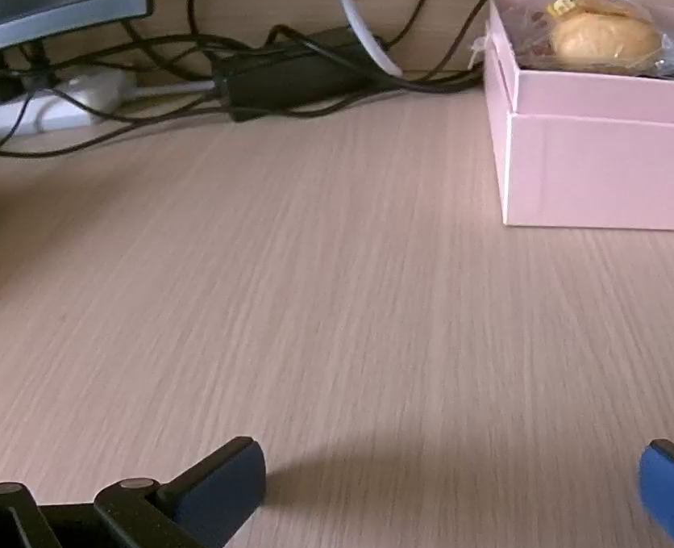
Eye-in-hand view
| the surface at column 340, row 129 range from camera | 34.7cm. |
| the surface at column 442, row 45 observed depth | 41.0cm. |
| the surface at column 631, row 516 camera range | 12.9cm. |
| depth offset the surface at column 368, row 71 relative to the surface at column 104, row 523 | 28.3cm. |
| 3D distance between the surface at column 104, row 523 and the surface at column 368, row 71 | 33.3cm. |
